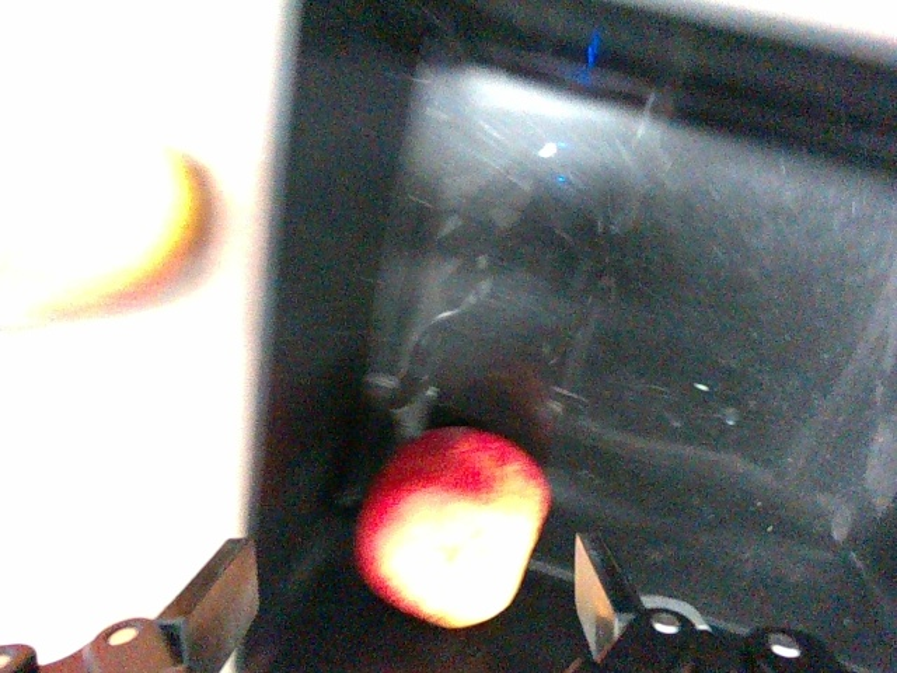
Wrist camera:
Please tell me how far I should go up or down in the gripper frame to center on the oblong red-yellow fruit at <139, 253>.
0.09 metres up.
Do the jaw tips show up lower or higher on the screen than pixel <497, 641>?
Higher.
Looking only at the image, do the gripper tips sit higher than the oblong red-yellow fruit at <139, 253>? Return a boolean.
False.
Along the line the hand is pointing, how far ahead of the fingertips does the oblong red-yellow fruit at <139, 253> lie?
Roughly 0.05 metres.
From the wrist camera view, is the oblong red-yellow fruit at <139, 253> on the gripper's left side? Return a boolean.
True
